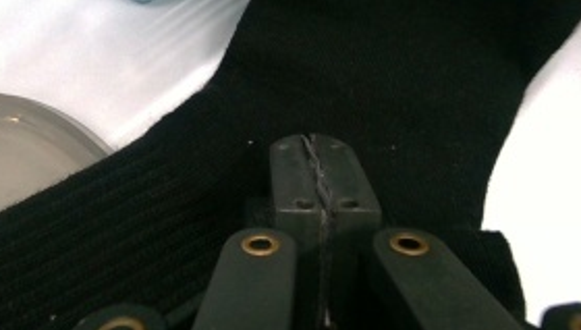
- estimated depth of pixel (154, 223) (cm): 9.0
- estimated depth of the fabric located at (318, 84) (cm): 11.7
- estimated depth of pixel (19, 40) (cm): 12.3
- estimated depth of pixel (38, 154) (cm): 10.7
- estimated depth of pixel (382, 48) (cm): 12.7
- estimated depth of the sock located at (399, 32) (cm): 13.2
